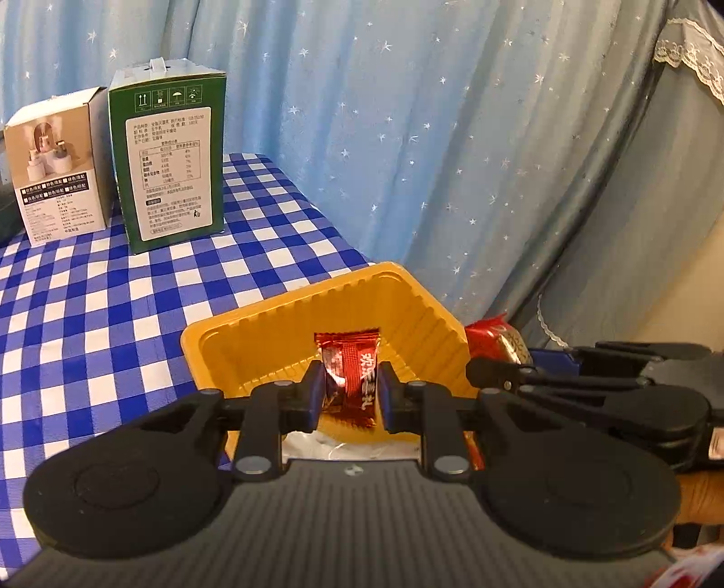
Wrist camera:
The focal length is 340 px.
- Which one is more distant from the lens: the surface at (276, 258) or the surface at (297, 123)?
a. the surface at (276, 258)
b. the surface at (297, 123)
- b
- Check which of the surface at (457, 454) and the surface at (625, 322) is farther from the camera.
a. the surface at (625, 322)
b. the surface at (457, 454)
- a
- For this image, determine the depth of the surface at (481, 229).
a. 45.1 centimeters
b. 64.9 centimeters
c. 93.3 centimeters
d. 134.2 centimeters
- c
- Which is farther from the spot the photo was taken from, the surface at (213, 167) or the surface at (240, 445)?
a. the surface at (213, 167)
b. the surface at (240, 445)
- a
